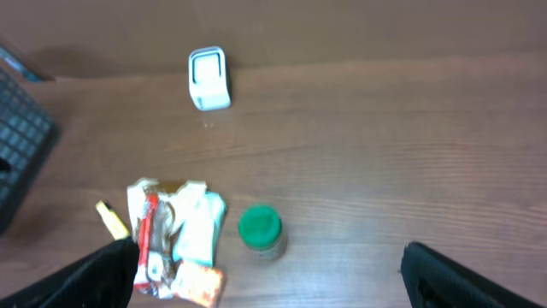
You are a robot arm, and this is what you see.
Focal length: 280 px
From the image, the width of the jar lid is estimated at 0.066 metres.
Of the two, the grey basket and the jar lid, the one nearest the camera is the jar lid.
